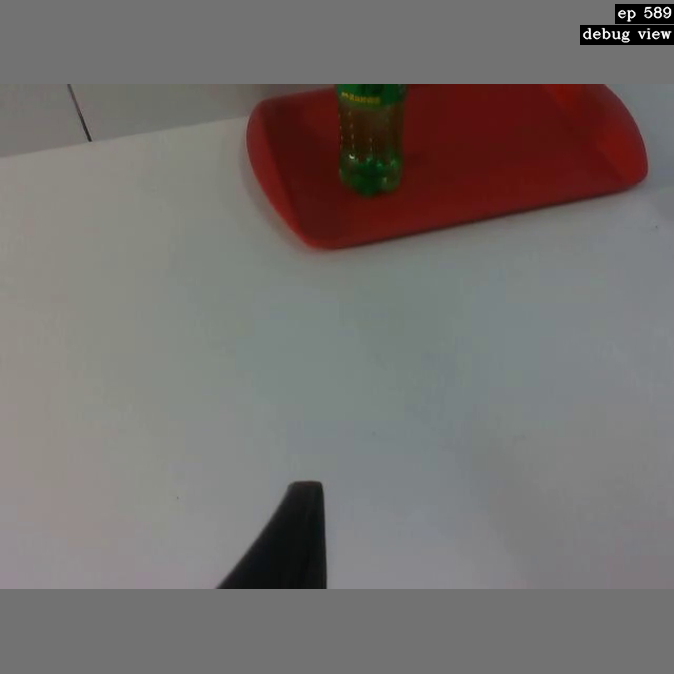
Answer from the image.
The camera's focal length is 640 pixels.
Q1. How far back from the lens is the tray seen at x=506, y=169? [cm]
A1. Approx. 64.5 cm

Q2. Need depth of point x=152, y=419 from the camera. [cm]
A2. Approx. 47.3 cm

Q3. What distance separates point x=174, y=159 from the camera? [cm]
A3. Approx. 67.7 cm

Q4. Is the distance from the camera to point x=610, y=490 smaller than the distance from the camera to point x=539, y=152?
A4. Yep

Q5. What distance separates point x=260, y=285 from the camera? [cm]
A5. Approx. 55.7 cm

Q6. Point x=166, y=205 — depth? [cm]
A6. Approx. 62.9 cm

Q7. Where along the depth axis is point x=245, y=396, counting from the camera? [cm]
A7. Approx. 48.3 cm

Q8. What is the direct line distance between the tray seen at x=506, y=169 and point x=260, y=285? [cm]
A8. Approx. 27.8 cm

